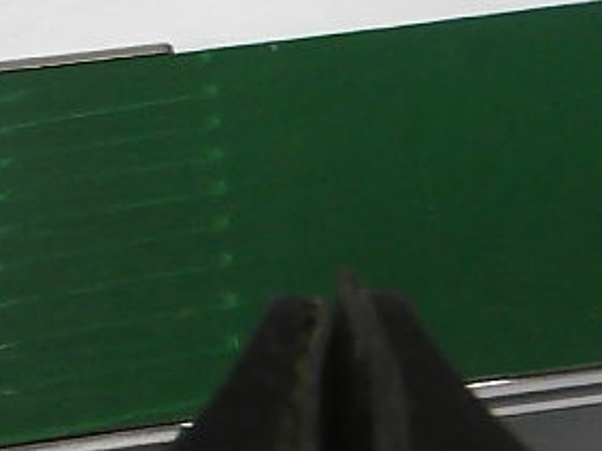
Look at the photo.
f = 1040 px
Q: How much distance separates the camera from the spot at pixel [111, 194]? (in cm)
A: approx. 35.3 cm
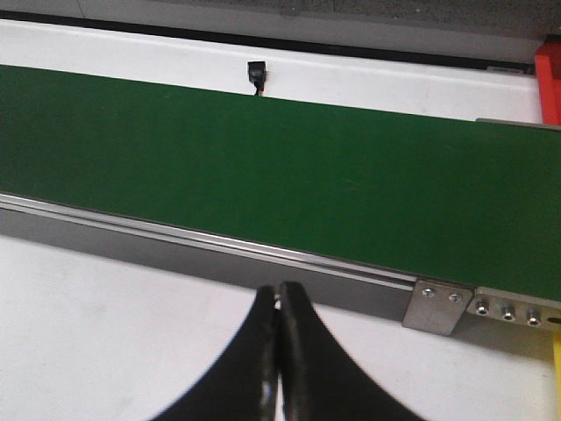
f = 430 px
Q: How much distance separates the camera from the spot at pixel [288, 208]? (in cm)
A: approx. 30.6 cm
